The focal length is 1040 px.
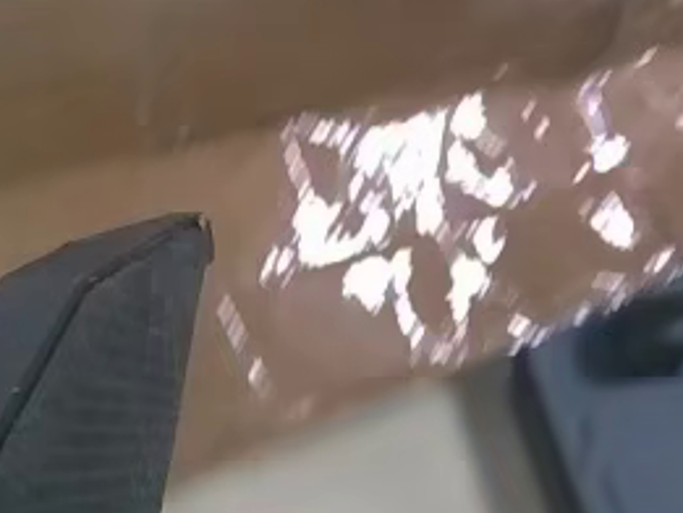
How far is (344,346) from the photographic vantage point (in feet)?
0.599

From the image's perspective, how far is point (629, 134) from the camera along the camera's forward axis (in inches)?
7.98

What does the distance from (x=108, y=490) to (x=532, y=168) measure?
13.2 cm

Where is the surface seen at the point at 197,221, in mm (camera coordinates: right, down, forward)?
(-14, -4, 104)

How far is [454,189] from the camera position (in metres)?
0.191

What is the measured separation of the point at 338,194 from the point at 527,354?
1.81 inches

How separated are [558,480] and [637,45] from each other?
8.8 centimetres

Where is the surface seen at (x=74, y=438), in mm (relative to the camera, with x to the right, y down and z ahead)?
(-18, 12, 74)

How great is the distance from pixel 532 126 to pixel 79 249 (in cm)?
12.6

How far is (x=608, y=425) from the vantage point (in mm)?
183

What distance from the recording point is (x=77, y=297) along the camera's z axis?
0.255 feet

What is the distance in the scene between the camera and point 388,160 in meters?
0.187

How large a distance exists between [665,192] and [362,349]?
7.0 cm

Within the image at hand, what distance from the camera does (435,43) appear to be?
0.179 meters

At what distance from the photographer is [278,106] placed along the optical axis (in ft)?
0.576

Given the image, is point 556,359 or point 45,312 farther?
point 556,359

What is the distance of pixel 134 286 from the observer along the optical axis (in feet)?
0.285

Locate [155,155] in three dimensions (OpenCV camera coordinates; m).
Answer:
(-0.030, -0.017, 0.173)

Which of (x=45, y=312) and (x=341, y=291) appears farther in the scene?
(x=341, y=291)

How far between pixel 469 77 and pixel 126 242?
0.365 ft
